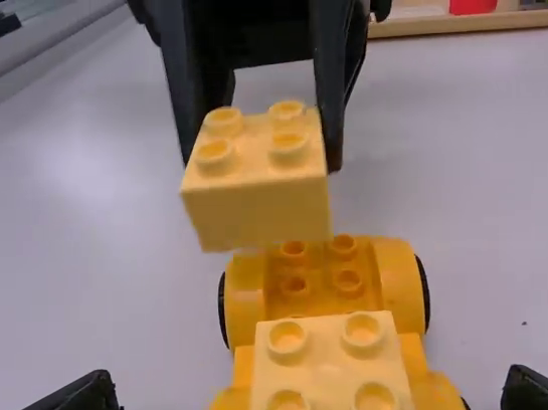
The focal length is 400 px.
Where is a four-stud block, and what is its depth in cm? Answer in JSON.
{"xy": [257, 191], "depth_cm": 8.6}
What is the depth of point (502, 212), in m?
0.173
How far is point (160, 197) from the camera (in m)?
0.207
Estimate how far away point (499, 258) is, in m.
0.154
